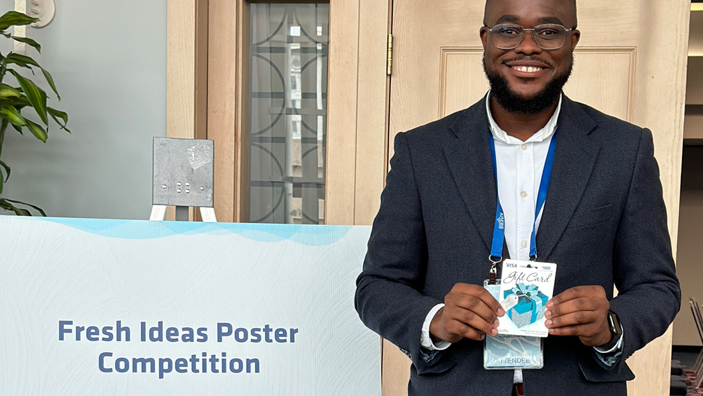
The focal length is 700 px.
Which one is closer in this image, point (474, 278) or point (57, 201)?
point (474, 278)

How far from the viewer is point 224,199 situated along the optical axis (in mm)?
2747

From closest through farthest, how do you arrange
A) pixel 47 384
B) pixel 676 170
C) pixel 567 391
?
pixel 567 391 → pixel 47 384 → pixel 676 170

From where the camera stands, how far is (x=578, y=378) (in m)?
1.27

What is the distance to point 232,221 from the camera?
281cm

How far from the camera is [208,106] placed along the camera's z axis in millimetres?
2754

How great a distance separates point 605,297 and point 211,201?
120cm

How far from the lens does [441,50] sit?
8.62 ft

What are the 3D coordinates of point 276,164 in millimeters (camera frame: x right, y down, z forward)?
(-302, -135, 2807)

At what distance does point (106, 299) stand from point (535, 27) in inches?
51.4

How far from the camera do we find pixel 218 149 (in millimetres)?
2758

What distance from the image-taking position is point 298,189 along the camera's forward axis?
9.18ft

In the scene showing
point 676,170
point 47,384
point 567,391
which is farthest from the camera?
point 676,170

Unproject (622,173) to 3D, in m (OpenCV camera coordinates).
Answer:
(0.50, -0.04, 1.28)

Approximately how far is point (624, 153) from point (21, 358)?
5.17ft

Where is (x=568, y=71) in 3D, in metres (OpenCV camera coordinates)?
(0.42, -0.24, 1.34)

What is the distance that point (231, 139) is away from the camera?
9.01 feet

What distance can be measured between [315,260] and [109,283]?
56 cm

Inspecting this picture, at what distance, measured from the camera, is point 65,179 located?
8.96 feet

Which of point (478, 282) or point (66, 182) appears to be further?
point (66, 182)

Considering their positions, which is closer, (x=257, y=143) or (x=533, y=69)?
(x=533, y=69)

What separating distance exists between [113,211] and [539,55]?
1934 millimetres

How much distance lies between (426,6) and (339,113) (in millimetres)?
521
